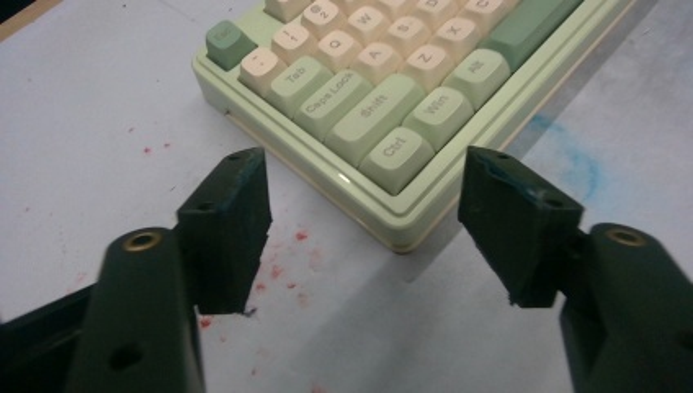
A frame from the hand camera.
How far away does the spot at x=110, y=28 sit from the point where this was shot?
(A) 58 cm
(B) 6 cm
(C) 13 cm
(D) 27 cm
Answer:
(D) 27 cm
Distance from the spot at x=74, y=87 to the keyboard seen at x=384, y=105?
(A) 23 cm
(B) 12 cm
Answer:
(A) 23 cm
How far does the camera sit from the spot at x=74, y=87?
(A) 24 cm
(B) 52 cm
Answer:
(A) 24 cm
